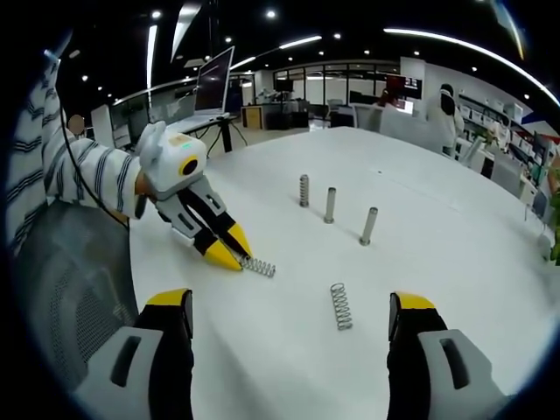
Which has the larger depth value, the surface at column 201, row 147 or the surface at column 242, row 195? The surface at column 242, row 195 is farther.
I need to know which of the surface at column 421, row 109 and the surface at column 291, row 171 is farther from the camera. I'd go with the surface at column 421, row 109.
How far back from the lens is the surface at column 244, row 153? About 24 inches from the camera.
